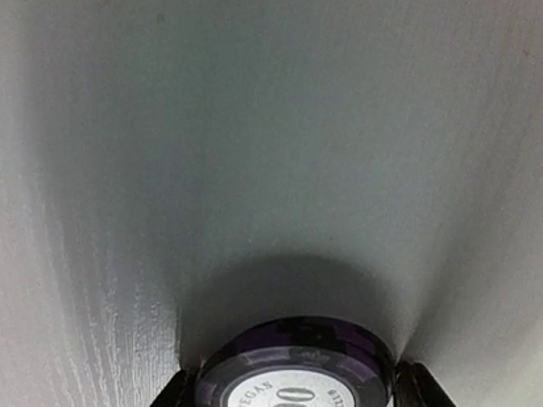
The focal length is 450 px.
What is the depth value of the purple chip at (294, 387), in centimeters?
approx. 8.3 cm

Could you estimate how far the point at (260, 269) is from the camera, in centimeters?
approx. 8.1 cm

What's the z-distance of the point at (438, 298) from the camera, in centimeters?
approx. 8.3 cm

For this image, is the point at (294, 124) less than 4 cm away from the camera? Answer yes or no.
no

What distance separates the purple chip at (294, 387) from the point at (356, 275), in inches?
approx. 1.0 in

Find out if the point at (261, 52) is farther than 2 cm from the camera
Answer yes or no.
yes

